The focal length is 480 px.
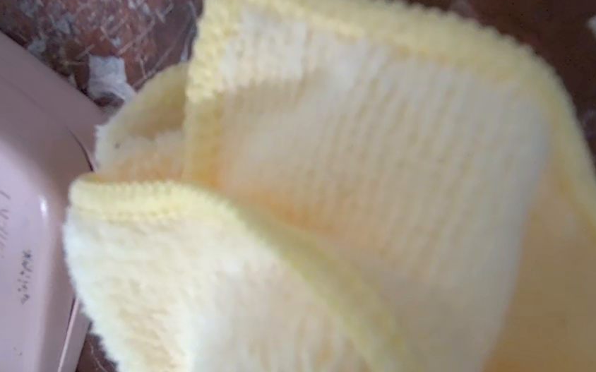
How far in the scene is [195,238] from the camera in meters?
0.064

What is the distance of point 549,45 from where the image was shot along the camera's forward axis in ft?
0.256

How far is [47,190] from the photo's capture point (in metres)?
0.108

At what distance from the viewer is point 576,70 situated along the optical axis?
7.8 centimetres

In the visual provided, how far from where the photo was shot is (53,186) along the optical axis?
108mm

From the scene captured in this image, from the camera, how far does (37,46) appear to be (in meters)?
0.124

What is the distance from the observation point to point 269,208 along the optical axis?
0.064 m

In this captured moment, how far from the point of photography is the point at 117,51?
114mm

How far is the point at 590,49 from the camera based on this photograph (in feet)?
0.249

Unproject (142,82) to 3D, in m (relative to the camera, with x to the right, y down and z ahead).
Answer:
(-0.038, -0.023, 0.115)
